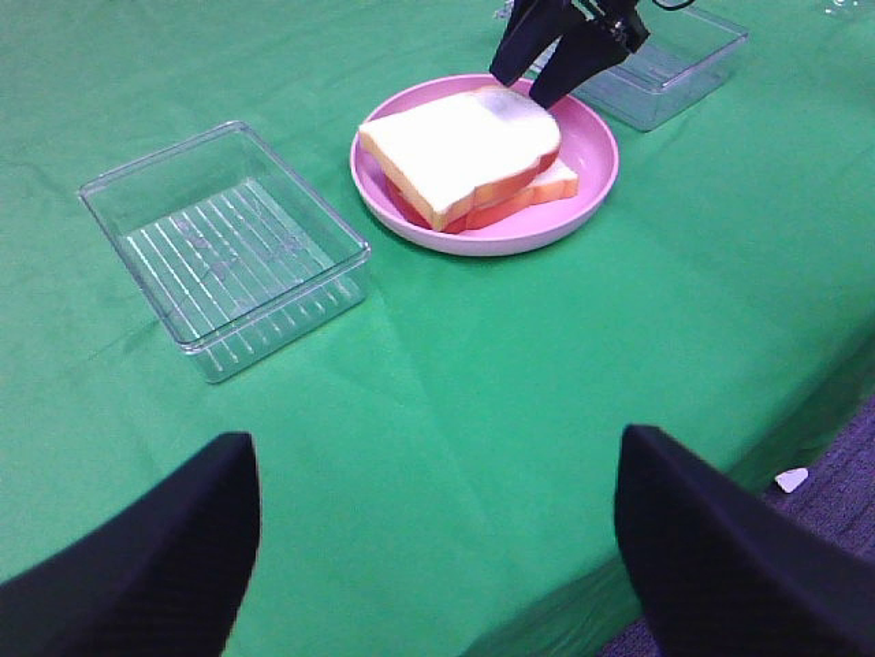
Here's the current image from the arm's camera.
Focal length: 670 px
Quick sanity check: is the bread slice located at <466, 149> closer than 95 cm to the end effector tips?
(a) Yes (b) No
a
